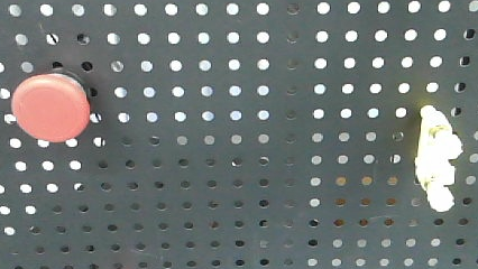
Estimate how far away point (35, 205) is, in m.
0.34
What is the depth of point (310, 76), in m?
0.31
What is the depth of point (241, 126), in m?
0.32
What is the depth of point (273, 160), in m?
0.33
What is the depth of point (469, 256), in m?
0.36
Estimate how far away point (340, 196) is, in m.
0.34
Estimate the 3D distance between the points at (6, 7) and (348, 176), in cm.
21.2
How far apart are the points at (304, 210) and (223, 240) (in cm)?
5.7
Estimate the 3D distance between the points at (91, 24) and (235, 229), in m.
0.15
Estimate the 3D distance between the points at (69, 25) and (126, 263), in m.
0.16
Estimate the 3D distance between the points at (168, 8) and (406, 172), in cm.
17.0
